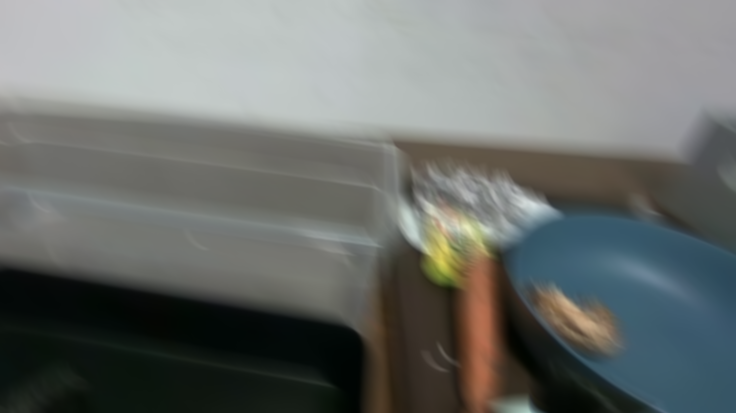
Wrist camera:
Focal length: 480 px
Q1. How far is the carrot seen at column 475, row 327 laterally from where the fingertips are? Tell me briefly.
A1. Close to 10.0cm right.

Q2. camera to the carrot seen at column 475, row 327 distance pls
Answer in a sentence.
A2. It's 29.8cm away.

